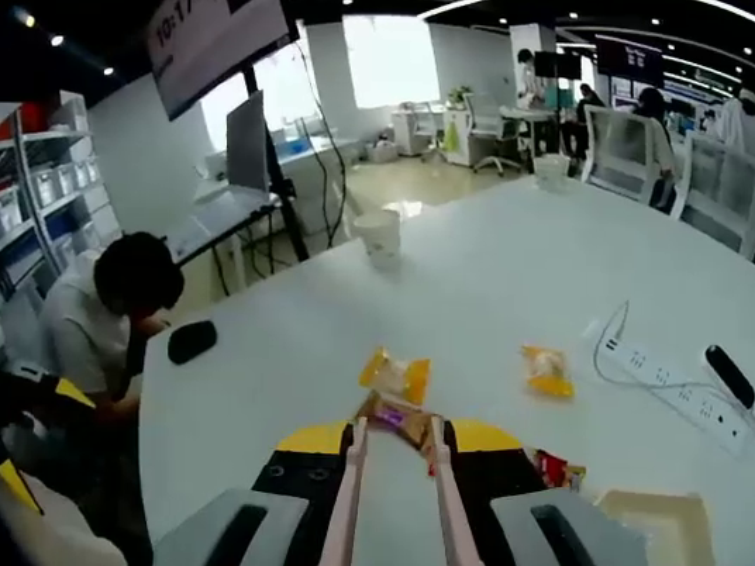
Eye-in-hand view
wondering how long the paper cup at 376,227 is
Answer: About 9.6 cm
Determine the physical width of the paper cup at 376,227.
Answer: About 6.0 cm
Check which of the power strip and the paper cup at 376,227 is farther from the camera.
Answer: The paper cup
